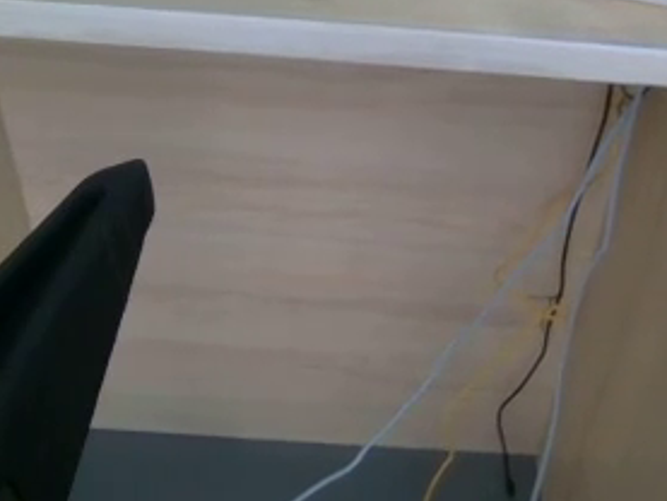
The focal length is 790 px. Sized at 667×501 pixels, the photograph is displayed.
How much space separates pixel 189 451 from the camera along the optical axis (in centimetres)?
125.5

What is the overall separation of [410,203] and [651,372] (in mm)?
345

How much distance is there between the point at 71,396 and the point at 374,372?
1087 mm

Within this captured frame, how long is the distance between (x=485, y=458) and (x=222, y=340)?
0.445m

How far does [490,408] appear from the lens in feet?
3.864

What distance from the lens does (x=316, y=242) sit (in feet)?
3.343

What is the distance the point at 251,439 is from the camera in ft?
4.150

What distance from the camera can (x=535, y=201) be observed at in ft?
3.065

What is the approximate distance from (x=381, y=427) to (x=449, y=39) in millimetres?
964

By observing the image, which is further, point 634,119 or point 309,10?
point 634,119

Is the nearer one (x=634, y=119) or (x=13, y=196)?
(x=634, y=119)

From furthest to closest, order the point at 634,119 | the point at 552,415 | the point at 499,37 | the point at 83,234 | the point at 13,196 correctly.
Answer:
the point at 552,415, the point at 13,196, the point at 634,119, the point at 499,37, the point at 83,234

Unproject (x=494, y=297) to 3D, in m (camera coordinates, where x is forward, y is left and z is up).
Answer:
(1.035, -0.215, -0.063)

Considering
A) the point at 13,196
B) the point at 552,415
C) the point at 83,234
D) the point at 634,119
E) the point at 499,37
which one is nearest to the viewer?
the point at 83,234

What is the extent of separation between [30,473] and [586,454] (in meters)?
0.980

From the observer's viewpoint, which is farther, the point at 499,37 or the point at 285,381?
the point at 285,381

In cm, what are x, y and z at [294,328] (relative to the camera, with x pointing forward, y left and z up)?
(113.0, 5.3, -11.1)

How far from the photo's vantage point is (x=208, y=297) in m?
1.109

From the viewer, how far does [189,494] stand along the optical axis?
3.978ft

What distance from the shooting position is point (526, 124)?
2.844 feet

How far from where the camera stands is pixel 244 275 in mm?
1073

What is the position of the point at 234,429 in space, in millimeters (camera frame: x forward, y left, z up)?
(1304, 158, -291)

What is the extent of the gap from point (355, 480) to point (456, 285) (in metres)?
0.373
